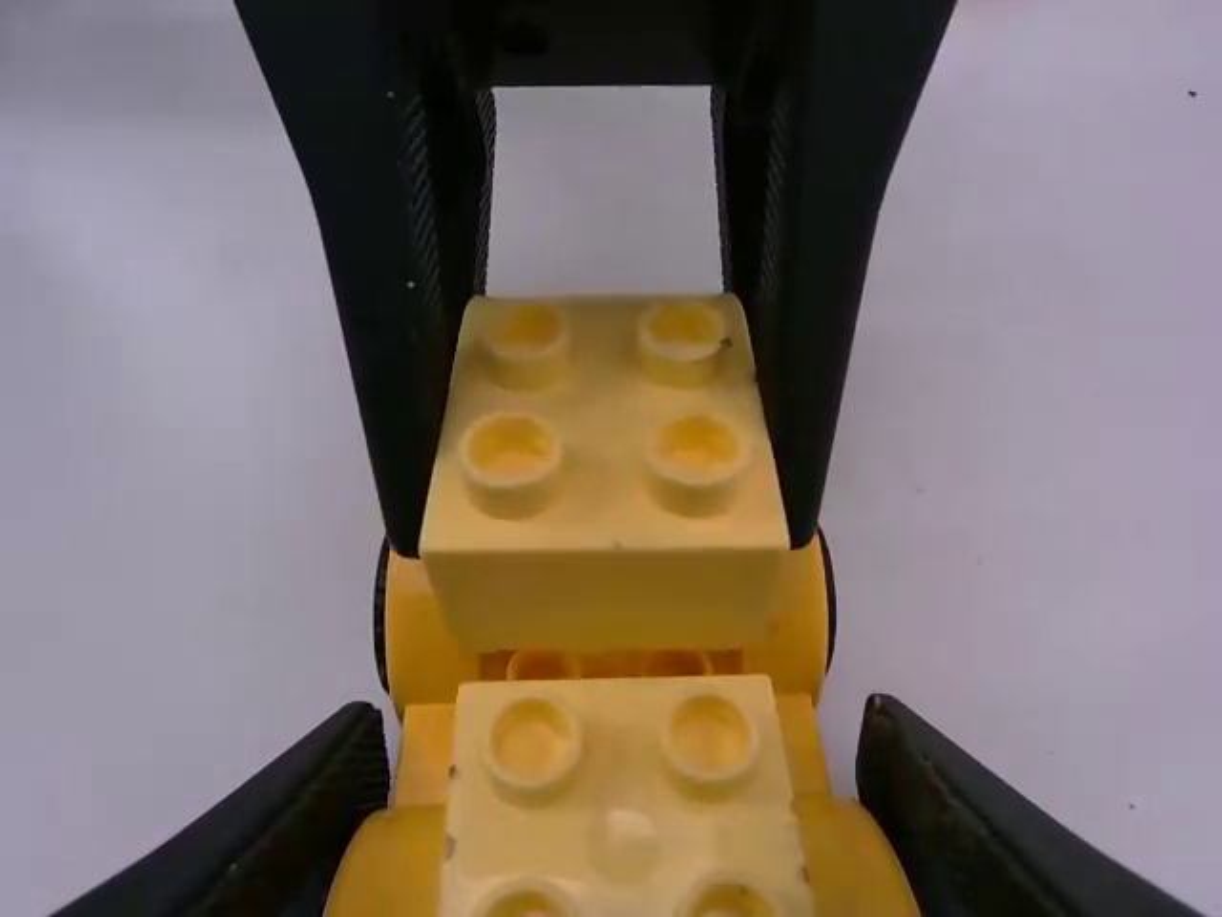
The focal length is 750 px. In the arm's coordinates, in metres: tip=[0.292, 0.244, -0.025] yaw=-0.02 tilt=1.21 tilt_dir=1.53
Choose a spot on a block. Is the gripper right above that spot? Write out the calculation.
Block: pixel (604, 514)
Going straight down, the gripper lands at: (618, 742)
Error right in the picture ≈ -0.002 m
Error up in the picture ≈ 0.004 m
Picture right, in the arm's axes = (cos(yaw), sin(yaw)) = (cos(-0.02), sin(-0.02)) = (1.000, -0.020)
Picture up, in the arm's axes = (-sin(yaw), cos(yaw)) = (0.020, 1.000)
Move = error right × picture right + error up × picture up = -0.002 × (1.000, -0.020) + 0.004 × (0.020, 1.000) = (-0.002, 0.004) m
Goal = tip + move = (0.292, 0.244) + (-0.002, 0.004) = (0.290, 0.248) m
Distance to move = √((-0.002)² + 0.004²) = 0.004 m
Lined up (within 0.02 m)? 0.004 < 0.02, so yes
